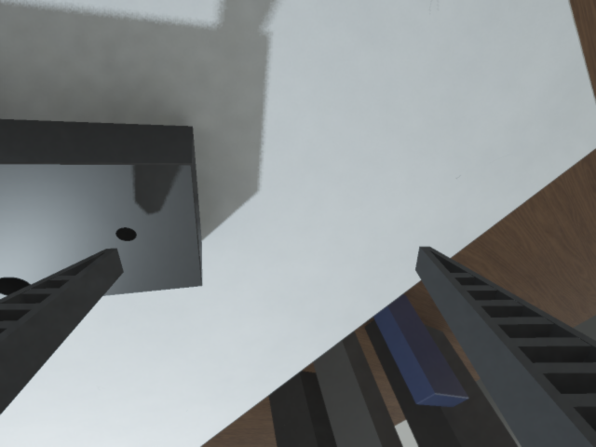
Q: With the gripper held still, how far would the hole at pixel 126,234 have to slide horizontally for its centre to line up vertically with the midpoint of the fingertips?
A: 52 millimeters.
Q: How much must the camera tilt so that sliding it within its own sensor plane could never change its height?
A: 43°.
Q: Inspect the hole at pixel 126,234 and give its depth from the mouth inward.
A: 5 millimeters.
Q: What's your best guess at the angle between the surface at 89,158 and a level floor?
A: 88°.
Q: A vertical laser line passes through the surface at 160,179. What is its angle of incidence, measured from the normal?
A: 0°.
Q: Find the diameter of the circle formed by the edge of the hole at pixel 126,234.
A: 7 millimeters.
